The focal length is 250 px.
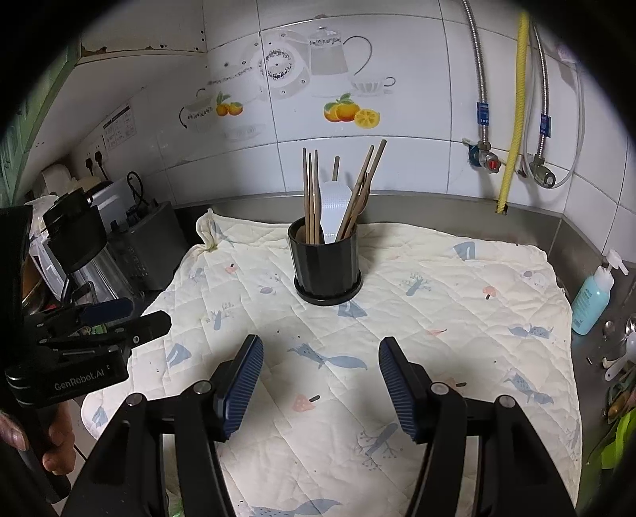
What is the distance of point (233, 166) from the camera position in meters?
0.473

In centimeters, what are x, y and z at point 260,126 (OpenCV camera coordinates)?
(-11.7, -28.9, 40.7)

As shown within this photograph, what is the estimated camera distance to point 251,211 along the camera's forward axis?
507 mm

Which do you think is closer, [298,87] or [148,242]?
[298,87]

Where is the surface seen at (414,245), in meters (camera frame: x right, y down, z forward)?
(0.183, -0.055, 0.441)

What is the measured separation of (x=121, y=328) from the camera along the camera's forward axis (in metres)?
0.115

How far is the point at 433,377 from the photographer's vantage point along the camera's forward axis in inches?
10.17

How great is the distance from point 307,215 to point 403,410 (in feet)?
1.118

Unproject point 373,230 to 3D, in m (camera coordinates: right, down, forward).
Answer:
(0.106, -0.086, 0.467)

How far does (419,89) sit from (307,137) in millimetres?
230

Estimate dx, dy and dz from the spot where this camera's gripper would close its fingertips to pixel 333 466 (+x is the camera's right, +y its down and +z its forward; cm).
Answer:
(1.3, 16.2, 6.3)

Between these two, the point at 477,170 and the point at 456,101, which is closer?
the point at 456,101

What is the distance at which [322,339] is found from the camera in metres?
0.331

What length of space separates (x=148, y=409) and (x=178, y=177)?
0.613m

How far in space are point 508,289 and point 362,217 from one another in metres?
0.314

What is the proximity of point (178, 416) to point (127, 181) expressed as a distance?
2.107 feet

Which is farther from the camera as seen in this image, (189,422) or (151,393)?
(151,393)

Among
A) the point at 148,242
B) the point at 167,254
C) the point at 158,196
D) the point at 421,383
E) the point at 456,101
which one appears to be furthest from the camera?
the point at 158,196

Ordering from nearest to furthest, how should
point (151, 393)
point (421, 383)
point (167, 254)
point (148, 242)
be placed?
point (421, 383), point (151, 393), point (148, 242), point (167, 254)

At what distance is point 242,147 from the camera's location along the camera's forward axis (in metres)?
0.441

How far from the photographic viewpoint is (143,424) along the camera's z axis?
5.2 cm

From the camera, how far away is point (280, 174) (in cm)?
46.9

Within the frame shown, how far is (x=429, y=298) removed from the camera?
362 millimetres

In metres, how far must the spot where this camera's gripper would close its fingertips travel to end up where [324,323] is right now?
0.228

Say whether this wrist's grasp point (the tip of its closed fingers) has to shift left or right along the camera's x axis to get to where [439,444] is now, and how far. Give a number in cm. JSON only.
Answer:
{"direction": "right", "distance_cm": 3.3}

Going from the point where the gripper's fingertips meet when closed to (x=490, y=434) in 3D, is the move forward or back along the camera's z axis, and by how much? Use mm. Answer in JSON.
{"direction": "back", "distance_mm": 76}

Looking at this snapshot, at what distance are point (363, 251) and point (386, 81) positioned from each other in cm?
33.1
